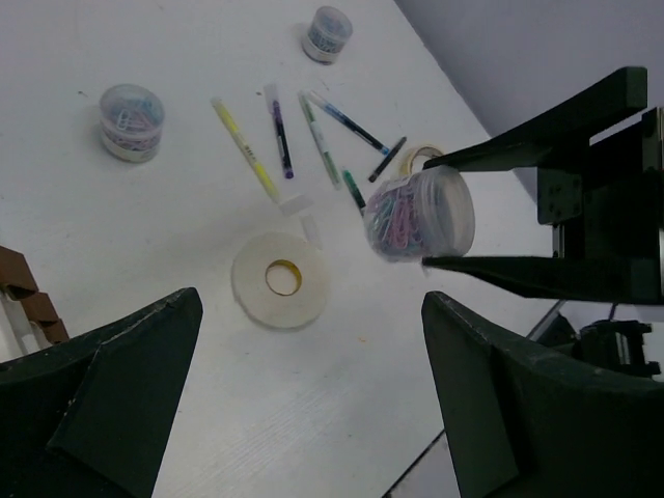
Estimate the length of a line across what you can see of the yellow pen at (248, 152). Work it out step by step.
Actual size ~ 15.2 cm
Edge pixels: (214, 99), (279, 201)
Size in the image = sqrt((279 - 214)**2 + (201 - 99)**2) = 121 px
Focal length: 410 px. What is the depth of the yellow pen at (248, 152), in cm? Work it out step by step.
Depth = focal length * actual size / size in the image = 410 * 15.2 / 121 = 51.5 cm
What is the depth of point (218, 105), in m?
0.500
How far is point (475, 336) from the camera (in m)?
0.097
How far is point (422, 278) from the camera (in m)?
0.550
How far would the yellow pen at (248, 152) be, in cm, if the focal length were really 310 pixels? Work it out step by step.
Depth = focal length * actual size / size in the image = 310 * 15.2 / 121 = 38.9 cm
